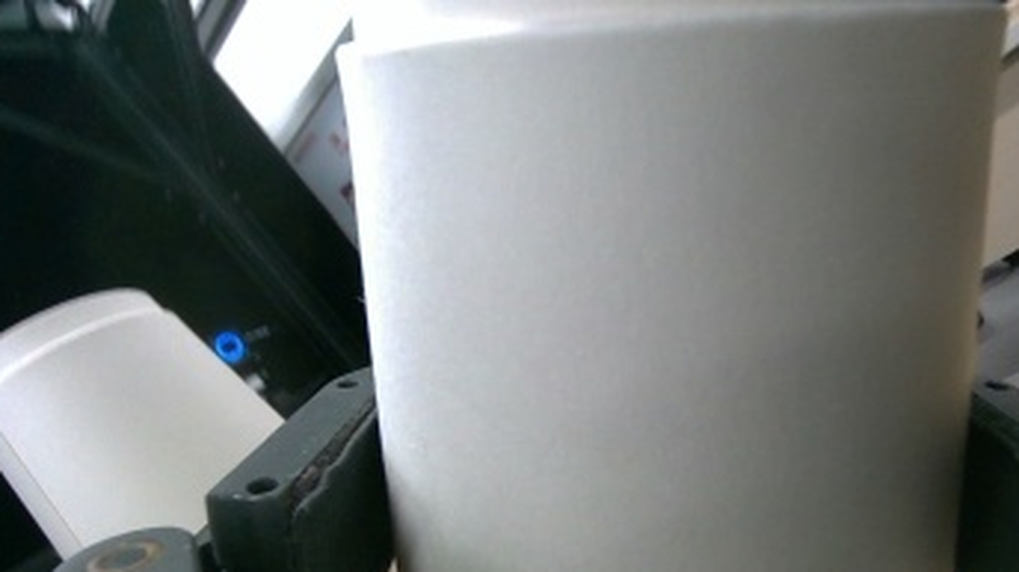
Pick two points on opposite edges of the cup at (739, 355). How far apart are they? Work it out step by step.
Actual size ≈ 6.4 cm
Opposite edges: (374, 355), (973, 355)
Size in the image = 973 - 374 = 599 px
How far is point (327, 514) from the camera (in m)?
0.067
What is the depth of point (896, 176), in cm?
5.4
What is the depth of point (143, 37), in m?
1.542
